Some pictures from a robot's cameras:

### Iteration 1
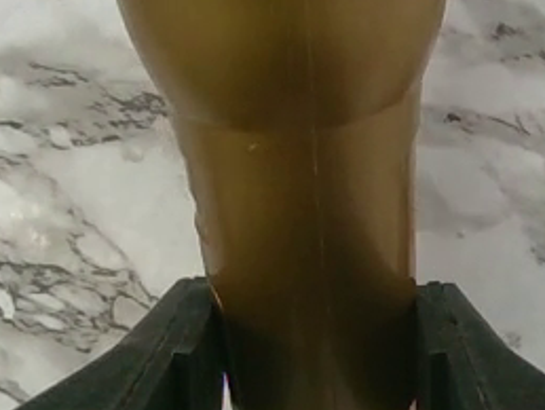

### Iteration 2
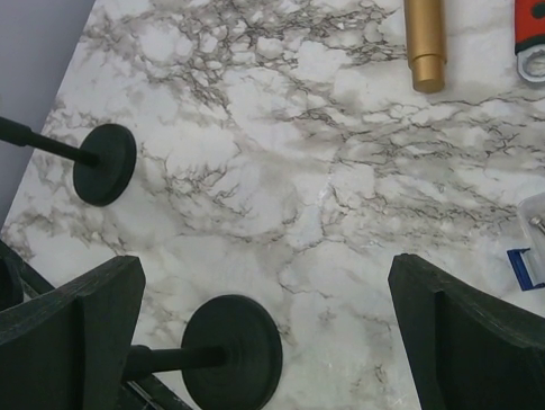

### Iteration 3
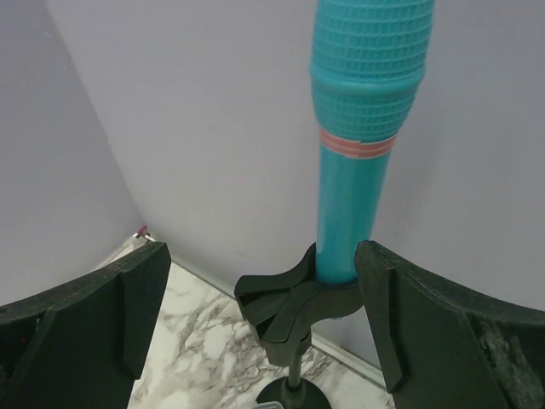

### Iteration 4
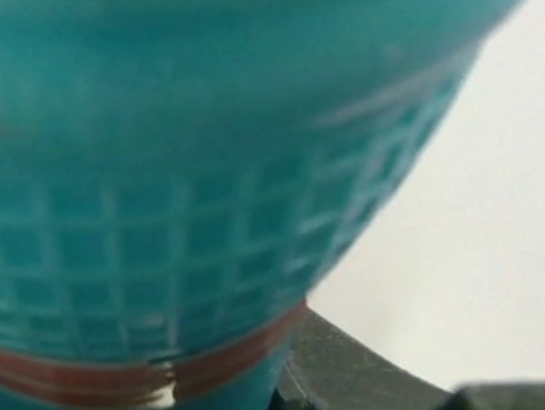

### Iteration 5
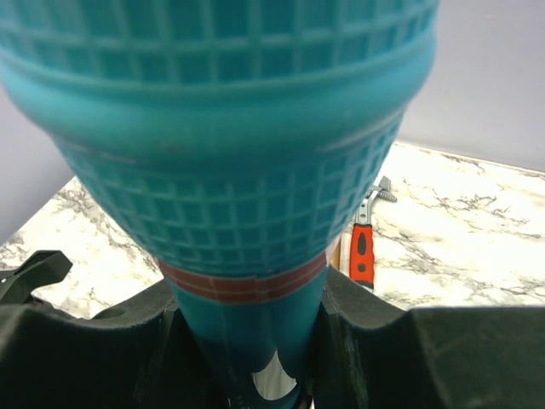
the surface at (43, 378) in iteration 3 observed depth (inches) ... 2.7
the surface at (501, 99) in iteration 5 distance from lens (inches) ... 20.0
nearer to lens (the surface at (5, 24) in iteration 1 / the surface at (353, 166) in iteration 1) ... surface at (353, 166) in iteration 1
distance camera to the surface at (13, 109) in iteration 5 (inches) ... 25.0
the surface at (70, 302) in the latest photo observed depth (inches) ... 21.2
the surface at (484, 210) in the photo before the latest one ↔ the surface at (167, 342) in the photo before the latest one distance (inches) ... 7.8
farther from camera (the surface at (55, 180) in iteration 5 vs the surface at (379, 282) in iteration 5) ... surface at (55, 180) in iteration 5
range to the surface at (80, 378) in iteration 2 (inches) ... 4.1
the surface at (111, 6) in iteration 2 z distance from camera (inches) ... 26.2
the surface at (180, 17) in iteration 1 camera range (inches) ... 3.7
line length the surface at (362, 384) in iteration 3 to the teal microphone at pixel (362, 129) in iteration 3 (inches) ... 17.6
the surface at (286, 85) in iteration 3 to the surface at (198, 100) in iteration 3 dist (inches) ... 4.9
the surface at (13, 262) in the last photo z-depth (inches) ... 23.9
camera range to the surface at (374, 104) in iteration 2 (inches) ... 15.3
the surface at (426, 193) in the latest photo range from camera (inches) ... 22.3
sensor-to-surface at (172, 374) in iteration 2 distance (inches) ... 17.6
